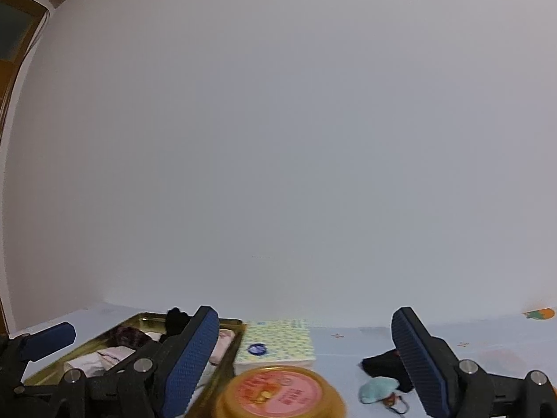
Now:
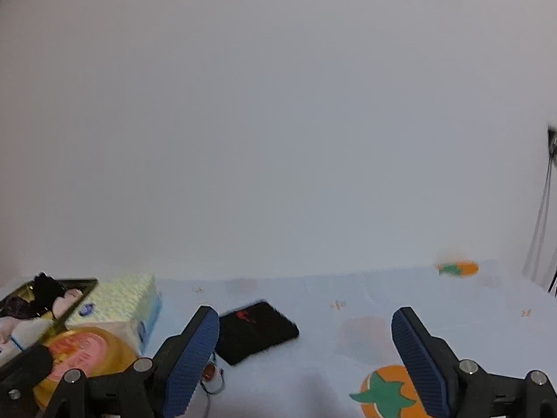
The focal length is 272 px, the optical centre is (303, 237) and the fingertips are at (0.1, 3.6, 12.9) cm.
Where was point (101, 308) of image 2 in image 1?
[277, 348]
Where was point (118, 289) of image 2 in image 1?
[282, 330]
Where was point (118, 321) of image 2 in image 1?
[306, 360]
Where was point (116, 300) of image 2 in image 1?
[288, 341]
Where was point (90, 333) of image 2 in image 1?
[288, 372]
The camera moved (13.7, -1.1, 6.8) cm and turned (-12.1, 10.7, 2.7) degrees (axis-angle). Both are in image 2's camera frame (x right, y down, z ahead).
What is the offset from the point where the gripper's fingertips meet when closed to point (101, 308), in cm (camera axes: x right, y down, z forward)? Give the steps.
Same point in image 1: (277, 348)
Lens distortion: too large to triangulate
Depth by eye: about 22.2 cm
Right of the camera: about -21.4 cm
Down from the camera: about 7.5 cm
From the fingertips = (right, down, depth) - fingertips = (-21.4, 7.5, 22.2) - (0.1, 3.6, 12.9) = (-21.5, 3.9, 9.3) cm
Would the fingertips close on that exact spot? no
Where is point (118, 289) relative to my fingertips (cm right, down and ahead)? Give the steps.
Same point in image 1: (282, 330)
Lens distortion: too large to triangulate
Depth by eye: about 26.5 cm
Right of the camera: about -22.0 cm
Down from the camera: about 6.1 cm
From the fingertips = (right, down, depth) - fingertips = (-22.0, 6.1, 26.5) - (0.1, 3.6, 12.9) = (-22.1, 2.5, 13.6) cm
Would the fingertips close on that exact spot? no
